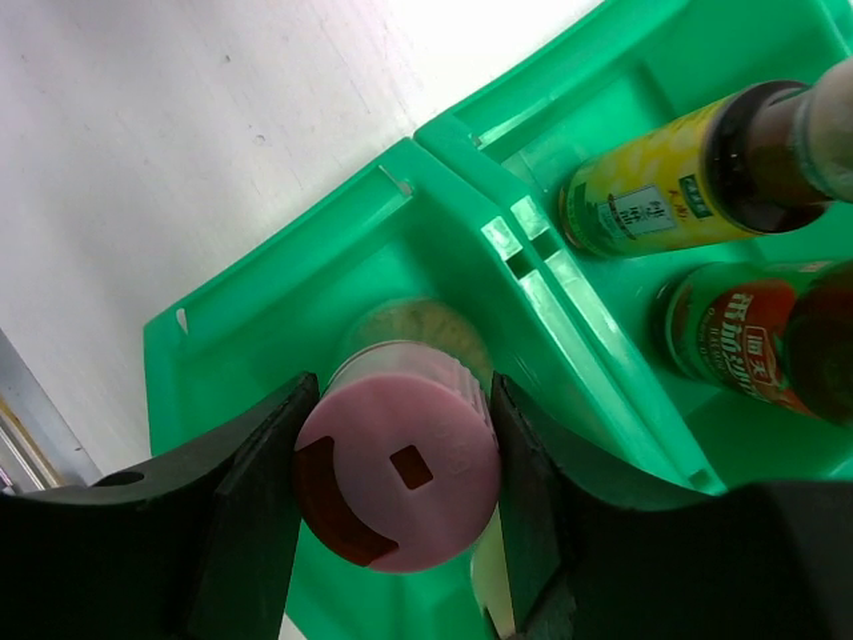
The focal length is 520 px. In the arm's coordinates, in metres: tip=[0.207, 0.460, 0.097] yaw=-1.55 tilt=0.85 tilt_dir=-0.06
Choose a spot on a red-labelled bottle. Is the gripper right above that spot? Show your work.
Red-labelled bottle: at (741, 340)
Where the gripper would land: (404, 386)
Offset right in the image ≈ 0.112 m
Offset up in the image ≈ 0.012 m
Image right, in the arm's axes = (cos(yaw), sin(yaw)) = (cos(-1.55), sin(-1.55)) = (0.021, -1.000)
Image up, in the arm's axes = (-sin(yaw), cos(yaw)) = (1.000, 0.021)
Move = offset right * image right + offset up * image up = 0.112 * (0.021, -1.000) + 0.012 * (1.000, 0.021) = (0.014, -0.112) m
Goal = tip + move = (0.207, 0.460) + (0.014, -0.112) = (0.221, 0.348) m
Distance to move = sqrt(0.014^2 + (-0.112)^2) = 0.113 m
Lined up (within 0.02 m)? 0.113 >= 0.02, so no
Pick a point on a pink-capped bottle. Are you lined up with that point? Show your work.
Pink-capped bottle: at (397, 474)
Where the gripper would land: (404, 386)
Offset right in the image ≈ -0.003 m
Offset up in the image ≈ -0.012 m
Image right, in the arm's axes = (cos(yaw), sin(yaw)) = (cos(-1.55), sin(-1.55)) = (0.021, -1.000)
Image up, in the arm's axes = (-sin(yaw), cos(yaw)) = (1.000, 0.021)
Move = offset right * image right + offset up * image up = -0.003 * (0.021, -1.000) + (-0.012) * (1.000, 0.021) = (-0.012, 0.003) m
Goal = tip + move = (0.207, 0.460) + (-0.012, 0.003) = (0.195, 0.463) m
Distance to move = sqrt((-0.012)^2 + 0.003^2) = 0.012 m
Lined up (within 0.02 m)? 0.012 < 0.02, so yes
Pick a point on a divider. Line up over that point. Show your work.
Divider: at (577, 320)
Where the gripper would land: (404, 386)
Offset right in the image ≈ 0.050 m
Offset up in the image ≈ 0.019 m
Image right, in the arm's axes = (cos(yaw), sin(yaw)) = (cos(-1.55), sin(-1.55)) = (0.021, -1.000)
Image up, in the arm's axes = (-sin(yaw), cos(yaw)) = (1.000, 0.021)
Move = offset right * image right + offset up * image up = 0.050 * (0.021, -1.000) + 0.019 * (1.000, 0.021) = (0.020, -0.050) m
Goal = tip + move = (0.207, 0.460) + (0.020, -0.050) = (0.227, 0.410) m
Distance to move = sqrt(0.020^2 + (-0.050)^2) = 0.054 m
Lined up before moving (within 0.02 m)? 0.054 >= 0.02, so no
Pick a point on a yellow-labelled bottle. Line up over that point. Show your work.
Yellow-labelled bottle: at (640, 207)
Where the gripper would land: (404, 386)
Offset right in the image ≈ 0.073 m
Offset up in the image ≈ 0.053 m
Image right, in the arm's axes = (cos(yaw), sin(yaw)) = (cos(-1.55), sin(-1.55)) = (0.021, -1.000)
Image up, in the arm's axes = (-sin(yaw), cos(yaw)) = (1.000, 0.021)
Move = offset right * image right + offset up * image up = 0.073 * (0.021, -1.000) + 0.053 * (1.000, 0.021) = (0.055, -0.072) m
Goal = tip + move = (0.207, 0.460) + (0.055, -0.072) = (0.262, 0.388) m
Distance to move = sqrt(0.055^2 + (-0.072)^2) = 0.091 m
Lined up before moving (within 0.02 m)? 0.091 >= 0.02, so no
